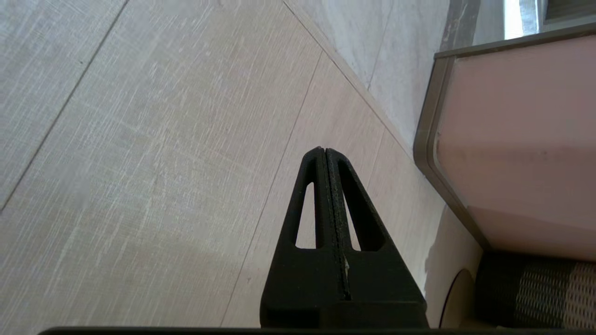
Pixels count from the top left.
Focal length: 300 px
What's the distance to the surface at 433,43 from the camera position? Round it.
0.57 m

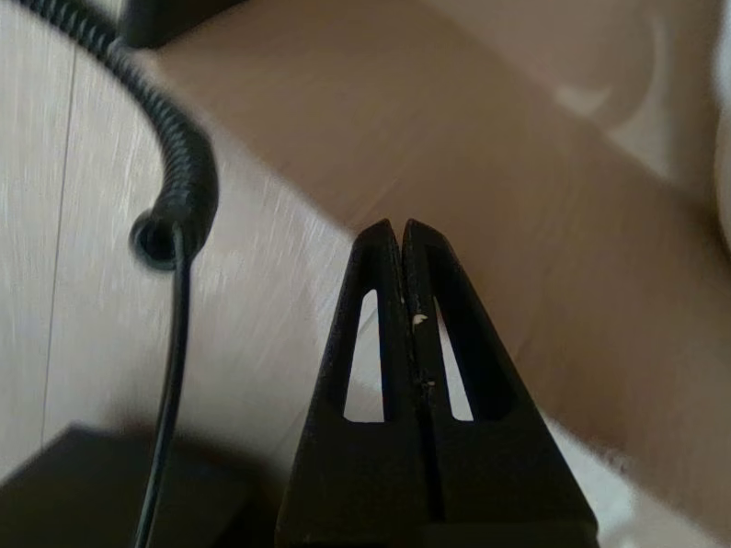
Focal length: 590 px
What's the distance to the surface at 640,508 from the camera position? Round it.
0.30 m

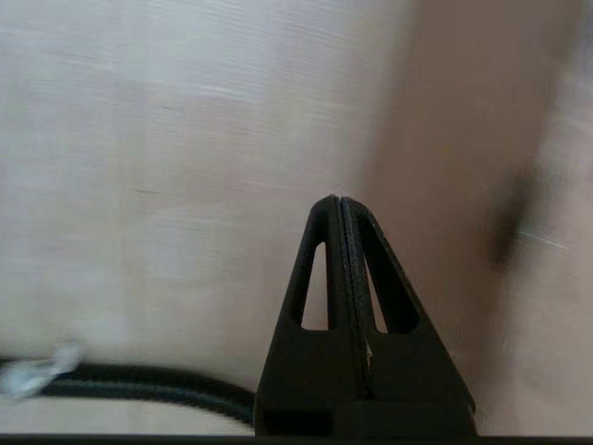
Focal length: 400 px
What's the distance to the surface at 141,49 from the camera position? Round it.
0.20 m

